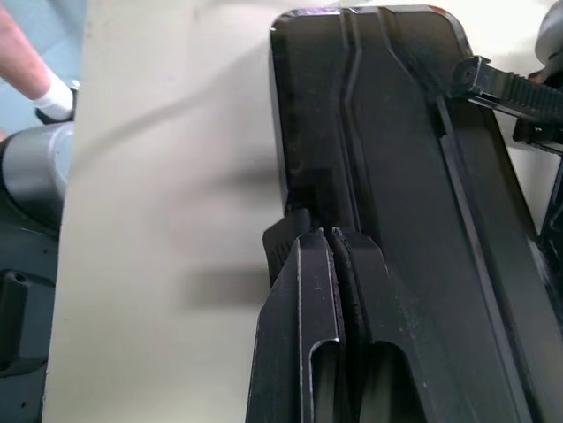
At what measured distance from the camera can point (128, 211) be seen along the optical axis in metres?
0.143

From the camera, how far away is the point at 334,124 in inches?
4.90

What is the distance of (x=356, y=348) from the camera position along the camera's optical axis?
59mm

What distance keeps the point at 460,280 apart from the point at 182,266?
9.9cm

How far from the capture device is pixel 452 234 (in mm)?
111

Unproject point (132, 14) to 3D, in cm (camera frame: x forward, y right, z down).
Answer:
(17.6, -7.6, -10.1)

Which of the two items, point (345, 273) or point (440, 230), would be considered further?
point (440, 230)

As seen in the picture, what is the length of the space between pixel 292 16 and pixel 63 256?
5.28 inches

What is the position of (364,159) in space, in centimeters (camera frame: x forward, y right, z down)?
(11.9, 2.8, -1.8)

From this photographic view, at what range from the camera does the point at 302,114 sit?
127mm

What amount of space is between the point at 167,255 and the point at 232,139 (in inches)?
2.29

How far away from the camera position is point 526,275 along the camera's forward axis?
107mm

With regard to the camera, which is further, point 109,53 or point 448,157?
point 109,53

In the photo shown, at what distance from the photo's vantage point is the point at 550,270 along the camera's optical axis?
10.9 centimetres

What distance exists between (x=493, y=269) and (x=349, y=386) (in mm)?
72

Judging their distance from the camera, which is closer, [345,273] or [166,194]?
[345,273]

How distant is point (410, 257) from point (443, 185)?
0.029 m

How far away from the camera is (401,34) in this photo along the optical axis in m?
0.145

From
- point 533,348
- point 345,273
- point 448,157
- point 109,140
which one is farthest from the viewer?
point 109,140

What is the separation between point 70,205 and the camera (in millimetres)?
143

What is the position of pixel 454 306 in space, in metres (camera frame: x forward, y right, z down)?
(0.103, 0.051, 0.028)

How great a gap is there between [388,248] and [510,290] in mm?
38

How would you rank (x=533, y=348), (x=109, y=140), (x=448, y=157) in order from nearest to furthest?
(x=533, y=348), (x=448, y=157), (x=109, y=140)
